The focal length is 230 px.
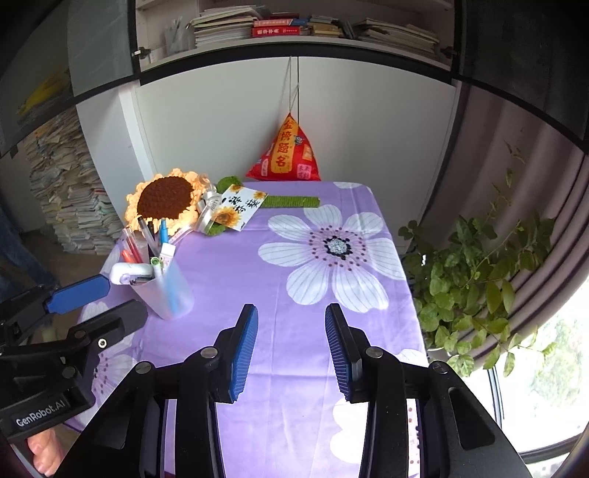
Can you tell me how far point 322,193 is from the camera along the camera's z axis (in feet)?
1.63

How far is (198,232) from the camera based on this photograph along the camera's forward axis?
41.4cm

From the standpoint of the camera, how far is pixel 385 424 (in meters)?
0.04

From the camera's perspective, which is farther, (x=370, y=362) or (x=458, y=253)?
(x=458, y=253)

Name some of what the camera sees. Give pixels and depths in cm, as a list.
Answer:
- potted plant [479, 265]: 39.3 cm
- pen cup [166, 291]: 25.2 cm

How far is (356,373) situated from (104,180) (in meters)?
0.99

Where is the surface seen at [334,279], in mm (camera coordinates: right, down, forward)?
(65, 44, 343)

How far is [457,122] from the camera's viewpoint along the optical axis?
1.797 ft

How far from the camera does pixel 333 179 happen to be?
751 millimetres

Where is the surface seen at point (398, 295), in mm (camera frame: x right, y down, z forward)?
(164, 68, 318)

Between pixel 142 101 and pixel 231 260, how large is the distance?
2.106ft

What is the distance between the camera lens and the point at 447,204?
736mm

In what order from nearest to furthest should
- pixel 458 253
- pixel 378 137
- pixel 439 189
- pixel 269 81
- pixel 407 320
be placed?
pixel 407 320
pixel 458 253
pixel 269 81
pixel 378 137
pixel 439 189

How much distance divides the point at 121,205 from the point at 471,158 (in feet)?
4.37

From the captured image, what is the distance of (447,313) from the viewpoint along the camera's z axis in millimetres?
484

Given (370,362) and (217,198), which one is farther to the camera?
(217,198)

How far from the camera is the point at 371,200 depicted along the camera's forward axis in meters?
0.48

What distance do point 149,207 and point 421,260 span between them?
701mm
